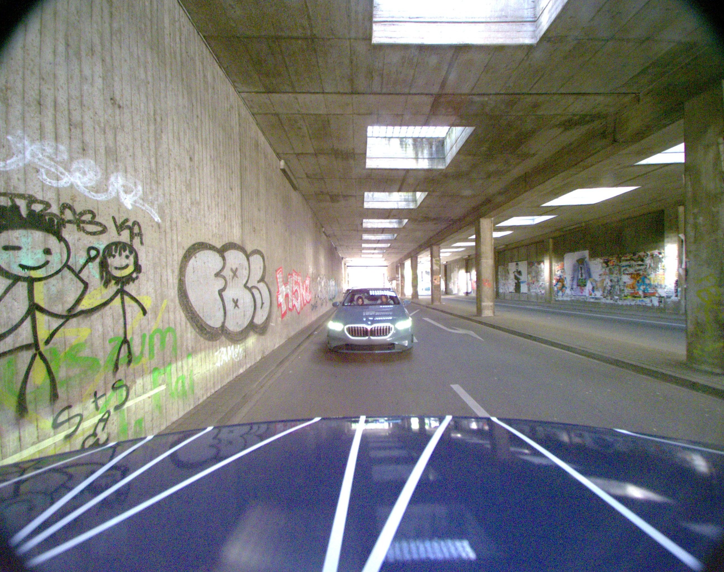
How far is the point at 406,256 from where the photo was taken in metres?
27.5

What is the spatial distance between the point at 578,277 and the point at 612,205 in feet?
19.1

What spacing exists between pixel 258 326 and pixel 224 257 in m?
1.81

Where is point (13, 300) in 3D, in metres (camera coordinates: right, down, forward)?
(-2.15, 0.07, 1.56)

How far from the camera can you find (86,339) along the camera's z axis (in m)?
1.98

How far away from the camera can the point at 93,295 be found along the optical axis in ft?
6.64

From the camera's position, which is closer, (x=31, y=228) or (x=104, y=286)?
(x=31, y=228)

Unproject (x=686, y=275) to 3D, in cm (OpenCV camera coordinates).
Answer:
(492, -20, 387)

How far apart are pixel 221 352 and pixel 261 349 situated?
148 centimetres

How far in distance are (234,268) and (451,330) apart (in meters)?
7.37

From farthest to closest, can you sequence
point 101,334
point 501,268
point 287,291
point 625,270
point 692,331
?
1. point 501,268
2. point 625,270
3. point 287,291
4. point 692,331
5. point 101,334

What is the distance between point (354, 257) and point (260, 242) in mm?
24153

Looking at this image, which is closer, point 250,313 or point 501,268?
point 250,313

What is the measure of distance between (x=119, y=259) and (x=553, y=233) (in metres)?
21.6

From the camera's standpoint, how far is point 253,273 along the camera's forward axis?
508 cm

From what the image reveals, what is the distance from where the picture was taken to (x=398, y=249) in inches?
910

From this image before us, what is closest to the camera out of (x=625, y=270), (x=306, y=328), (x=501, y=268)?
(x=306, y=328)

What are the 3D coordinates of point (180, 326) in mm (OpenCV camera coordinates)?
(-2159, 446, 2997)

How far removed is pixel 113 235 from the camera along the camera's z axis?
2223mm

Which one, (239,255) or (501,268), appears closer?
(239,255)

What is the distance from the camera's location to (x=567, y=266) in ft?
54.1

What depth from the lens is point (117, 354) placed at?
221 centimetres

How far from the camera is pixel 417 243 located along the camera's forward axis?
64.4 feet
